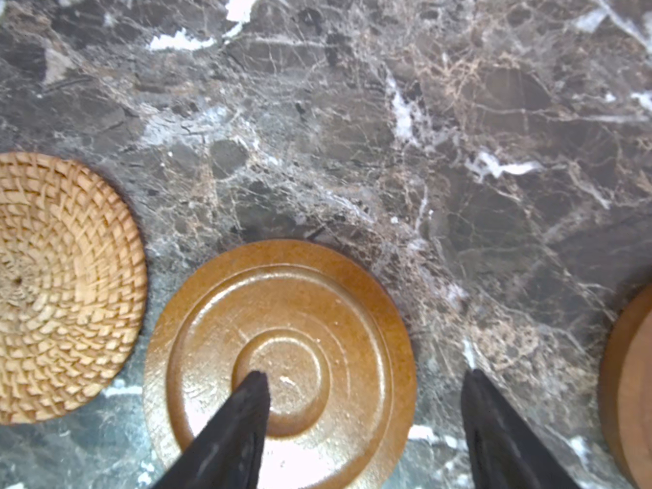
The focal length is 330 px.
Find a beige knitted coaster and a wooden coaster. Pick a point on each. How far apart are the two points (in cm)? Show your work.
Beige knitted coaster: pixel (22, 279), depth ≈ 14.0 cm
Wooden coaster: pixel (280, 309), depth ≈ 13.5 cm
Offset in the image plane ≈ 11.1 cm
Depth offset = 14.0 - 13.5 = 0.5 cm
Distance = sqrt(offset in the image plane^2 + depth offset^2) = sqrt(11.1^2 + 0.5^2) = 11.1 cm
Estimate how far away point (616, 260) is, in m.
0.145
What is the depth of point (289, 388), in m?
0.136
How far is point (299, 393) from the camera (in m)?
0.136
